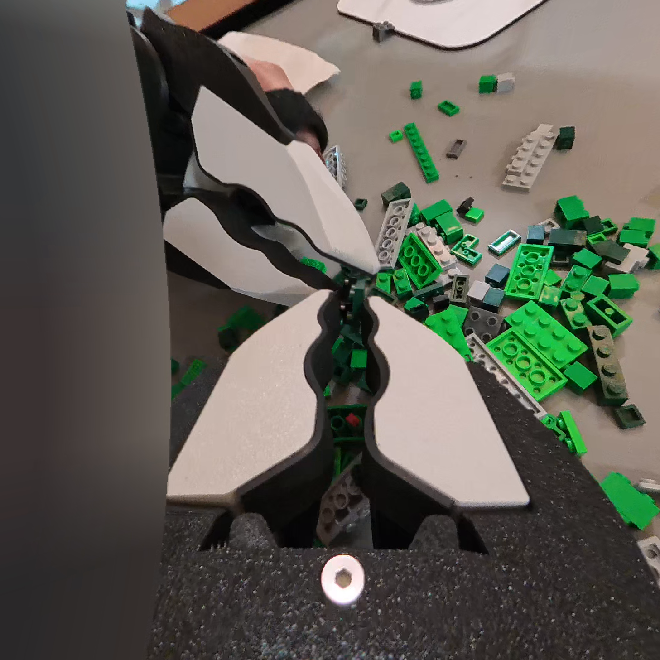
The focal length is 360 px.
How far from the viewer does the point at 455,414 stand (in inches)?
3.08

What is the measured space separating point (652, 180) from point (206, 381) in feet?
0.782

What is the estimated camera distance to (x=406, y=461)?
6.9 centimetres

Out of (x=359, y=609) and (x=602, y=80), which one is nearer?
(x=359, y=609)

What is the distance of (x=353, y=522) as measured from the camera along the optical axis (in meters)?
0.145

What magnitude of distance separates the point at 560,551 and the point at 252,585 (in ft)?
0.151

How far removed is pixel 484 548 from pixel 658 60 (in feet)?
1.063

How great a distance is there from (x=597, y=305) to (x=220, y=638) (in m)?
0.177

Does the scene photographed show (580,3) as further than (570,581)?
Yes

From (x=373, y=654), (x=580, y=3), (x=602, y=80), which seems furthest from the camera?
(x=580, y=3)

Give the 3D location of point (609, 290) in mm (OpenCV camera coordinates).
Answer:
(125, -18, 157)

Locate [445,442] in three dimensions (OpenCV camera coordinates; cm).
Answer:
(2.3, 2.3, 7.2)

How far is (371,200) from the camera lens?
244 millimetres

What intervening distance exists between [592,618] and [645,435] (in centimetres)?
12.0

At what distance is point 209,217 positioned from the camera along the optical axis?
0.154 metres

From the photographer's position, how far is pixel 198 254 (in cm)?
16.3

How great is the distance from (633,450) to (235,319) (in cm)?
20.0

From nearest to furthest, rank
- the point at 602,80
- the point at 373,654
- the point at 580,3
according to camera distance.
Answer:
the point at 373,654
the point at 602,80
the point at 580,3

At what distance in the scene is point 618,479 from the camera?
123 millimetres

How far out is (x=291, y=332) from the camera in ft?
0.345

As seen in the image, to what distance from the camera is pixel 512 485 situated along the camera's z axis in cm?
6.4

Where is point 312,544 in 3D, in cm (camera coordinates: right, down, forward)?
(-0.7, 8.8, 15.2)

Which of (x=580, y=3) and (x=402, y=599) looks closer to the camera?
(x=402, y=599)
